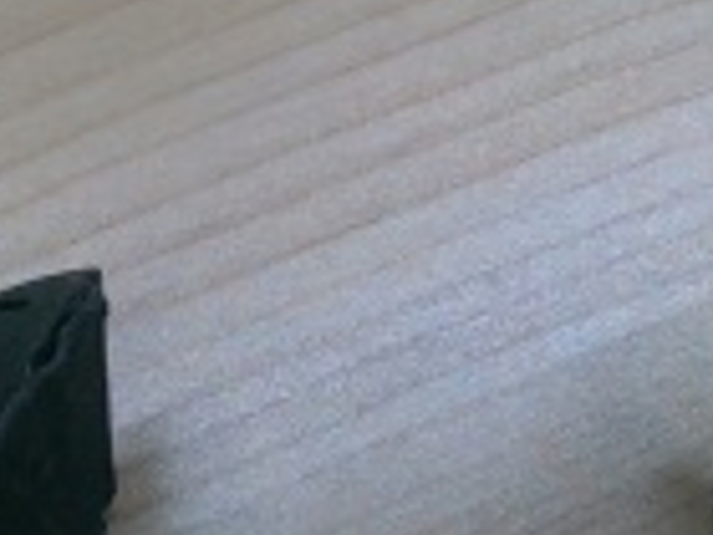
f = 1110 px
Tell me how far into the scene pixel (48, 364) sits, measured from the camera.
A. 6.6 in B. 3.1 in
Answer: B
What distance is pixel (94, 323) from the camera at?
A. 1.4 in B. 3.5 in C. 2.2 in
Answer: B
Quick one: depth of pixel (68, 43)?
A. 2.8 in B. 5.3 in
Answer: B
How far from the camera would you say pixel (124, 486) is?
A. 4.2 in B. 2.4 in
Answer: A
